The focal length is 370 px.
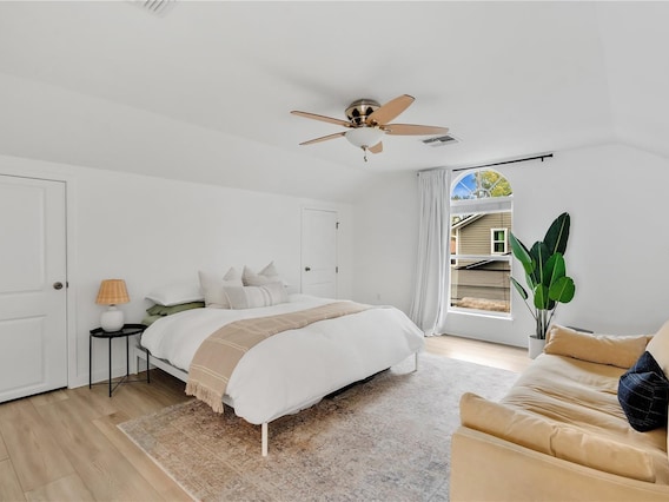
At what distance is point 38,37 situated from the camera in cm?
205

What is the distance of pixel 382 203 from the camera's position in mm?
6269

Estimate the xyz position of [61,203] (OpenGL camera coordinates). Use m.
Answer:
(-2.56, 0.45, -3.44)

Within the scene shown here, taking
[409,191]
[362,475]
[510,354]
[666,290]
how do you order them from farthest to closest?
[409,191] > [510,354] > [666,290] > [362,475]

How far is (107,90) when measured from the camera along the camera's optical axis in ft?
8.96

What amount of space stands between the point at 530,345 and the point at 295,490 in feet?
11.1

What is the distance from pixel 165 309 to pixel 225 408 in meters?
1.30

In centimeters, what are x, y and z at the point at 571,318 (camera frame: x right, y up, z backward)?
(288, -82, -443)

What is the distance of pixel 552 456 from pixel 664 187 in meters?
4.04

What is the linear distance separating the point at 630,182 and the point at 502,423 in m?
4.04

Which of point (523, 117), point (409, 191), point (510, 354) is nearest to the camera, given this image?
point (523, 117)

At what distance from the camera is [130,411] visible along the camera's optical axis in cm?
300

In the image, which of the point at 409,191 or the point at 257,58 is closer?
the point at 257,58

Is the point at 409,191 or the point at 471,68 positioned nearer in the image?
the point at 471,68

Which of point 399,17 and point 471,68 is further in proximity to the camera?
point 471,68

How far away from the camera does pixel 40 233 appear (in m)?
3.34

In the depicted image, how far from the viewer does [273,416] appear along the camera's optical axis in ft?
7.75

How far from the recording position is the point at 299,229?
5762 millimetres

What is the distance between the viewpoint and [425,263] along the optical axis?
5613 millimetres

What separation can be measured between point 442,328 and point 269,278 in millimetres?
2750

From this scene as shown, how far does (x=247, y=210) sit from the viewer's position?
198 inches

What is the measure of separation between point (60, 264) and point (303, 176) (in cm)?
300

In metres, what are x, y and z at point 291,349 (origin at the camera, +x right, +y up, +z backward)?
(-0.31, -0.71, -2.64)
